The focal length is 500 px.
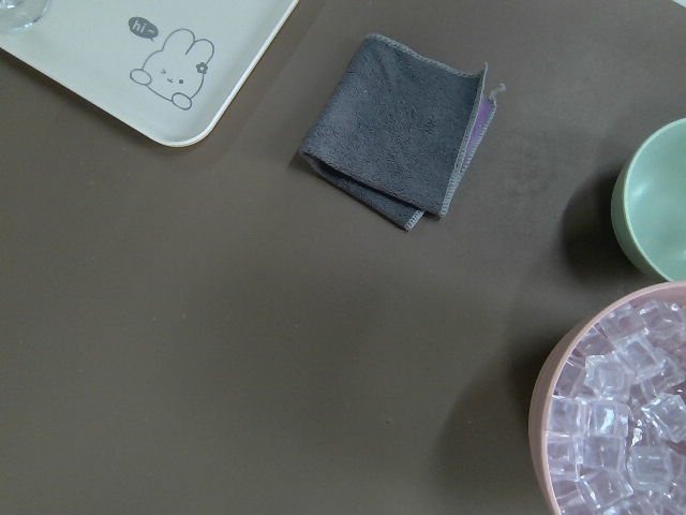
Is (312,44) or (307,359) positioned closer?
(307,359)

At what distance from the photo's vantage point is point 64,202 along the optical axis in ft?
1.32

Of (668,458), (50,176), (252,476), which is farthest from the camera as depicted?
(50,176)

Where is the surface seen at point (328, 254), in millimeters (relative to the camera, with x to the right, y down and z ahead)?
(-13, -1, 399)

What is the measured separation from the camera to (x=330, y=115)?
0.40m

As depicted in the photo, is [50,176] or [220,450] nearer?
[220,450]

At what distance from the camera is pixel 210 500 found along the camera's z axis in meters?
0.37

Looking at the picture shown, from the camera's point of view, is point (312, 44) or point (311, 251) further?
point (312, 44)

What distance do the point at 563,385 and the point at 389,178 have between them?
0.20 metres

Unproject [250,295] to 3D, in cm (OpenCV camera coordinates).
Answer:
(-7.5, 3.1, 39.3)

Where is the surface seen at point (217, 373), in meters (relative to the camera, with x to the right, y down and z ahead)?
(-0.099, 0.091, 0.384)

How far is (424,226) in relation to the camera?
40.4 centimetres

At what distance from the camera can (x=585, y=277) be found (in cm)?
40.0

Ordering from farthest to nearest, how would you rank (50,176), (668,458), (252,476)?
(50,176) → (252,476) → (668,458)

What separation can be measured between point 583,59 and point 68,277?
466mm

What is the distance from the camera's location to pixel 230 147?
0.41 metres

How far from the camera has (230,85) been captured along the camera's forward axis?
1.365 feet

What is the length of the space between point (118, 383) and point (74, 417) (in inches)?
1.61

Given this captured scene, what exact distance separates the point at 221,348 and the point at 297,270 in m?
0.08

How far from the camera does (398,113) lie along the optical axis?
1.341 ft

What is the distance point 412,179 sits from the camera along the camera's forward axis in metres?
0.40

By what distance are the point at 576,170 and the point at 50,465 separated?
0.47 meters

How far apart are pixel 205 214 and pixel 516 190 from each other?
25.6 centimetres
